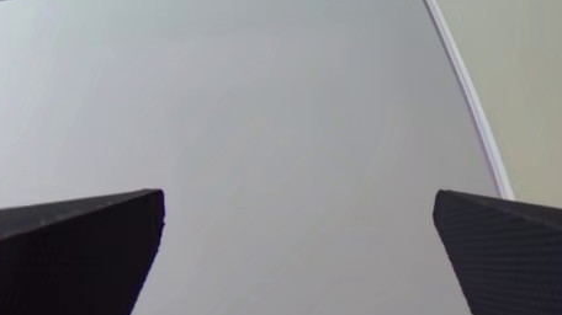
Q1. Give the depth of the spot at (112, 49) relative to the camera. No need to be exact.
A1. 25 inches

Q2. What's the camera's distance to the spot at (390, 112)? No need to be exact.
A2. 25 inches

Q3. How far back from the lens is the spot at (171, 239)? No need to be exact.
A3. 22 inches

Q4. Is the gap between the camera and the spot at (338, 143) smaller than 9.9 inches?
A4. nope

Q5. What's the as-the-crow-flies distance from the spot at (112, 49) to the spot at (171, 239)? No need to be exact.
A5. 13 inches

Q6. Camera-to-spot at (436, 95) range? No need to be exact.
A6. 26 inches

Q7. How much distance separates the camera from the spot at (408, 149)? No need to be exact.
A7. 25 inches

Q8. In this image, is the spot at (255, 6) over 70 inches away from the camera?
A8. nope

